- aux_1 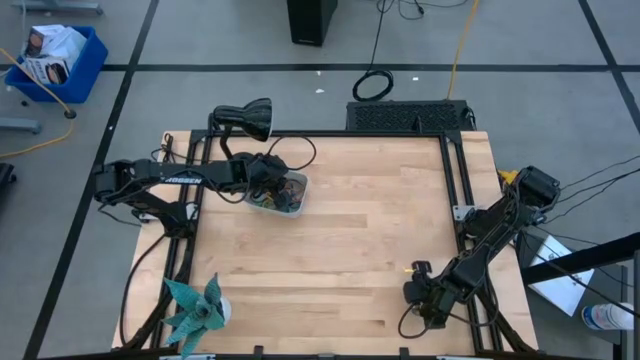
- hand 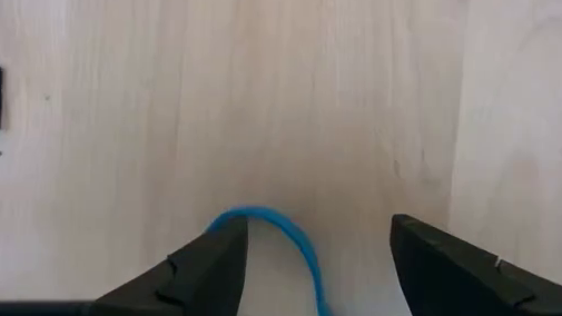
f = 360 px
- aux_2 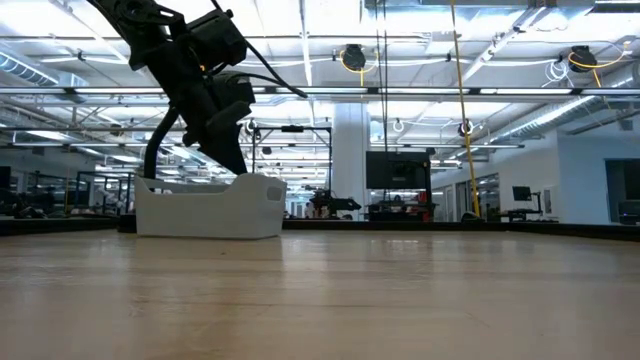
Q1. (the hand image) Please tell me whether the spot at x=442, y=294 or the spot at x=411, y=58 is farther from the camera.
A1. The spot at x=411, y=58 lies farther out.

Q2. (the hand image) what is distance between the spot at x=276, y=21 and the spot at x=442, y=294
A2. It comes to 10 centimetres.

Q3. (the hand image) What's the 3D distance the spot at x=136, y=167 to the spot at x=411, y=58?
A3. Estimated: 11 centimetres.

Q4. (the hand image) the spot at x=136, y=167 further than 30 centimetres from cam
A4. no

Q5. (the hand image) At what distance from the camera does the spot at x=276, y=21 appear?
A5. 13 centimetres or so.

